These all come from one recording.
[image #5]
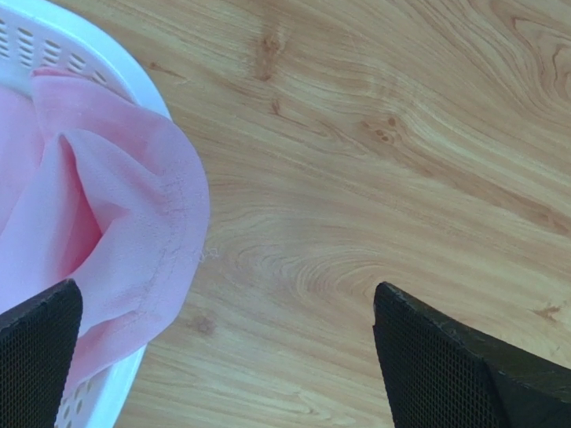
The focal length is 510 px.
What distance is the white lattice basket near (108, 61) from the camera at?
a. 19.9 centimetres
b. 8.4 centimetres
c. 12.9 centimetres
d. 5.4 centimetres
a
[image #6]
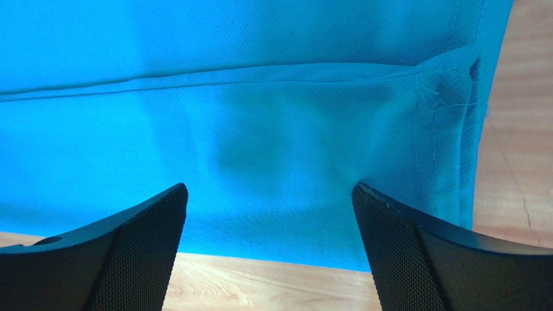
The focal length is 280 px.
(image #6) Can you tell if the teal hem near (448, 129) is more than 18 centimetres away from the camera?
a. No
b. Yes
a
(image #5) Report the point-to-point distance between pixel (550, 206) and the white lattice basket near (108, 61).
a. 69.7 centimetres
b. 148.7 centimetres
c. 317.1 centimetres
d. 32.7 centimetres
d
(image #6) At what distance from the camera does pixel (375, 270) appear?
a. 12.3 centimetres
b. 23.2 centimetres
a
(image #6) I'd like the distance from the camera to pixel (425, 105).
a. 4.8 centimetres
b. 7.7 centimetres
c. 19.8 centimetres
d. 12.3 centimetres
d
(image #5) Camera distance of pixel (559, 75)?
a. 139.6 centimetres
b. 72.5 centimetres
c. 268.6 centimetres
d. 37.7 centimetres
d
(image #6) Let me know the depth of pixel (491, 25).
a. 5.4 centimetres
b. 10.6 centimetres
b
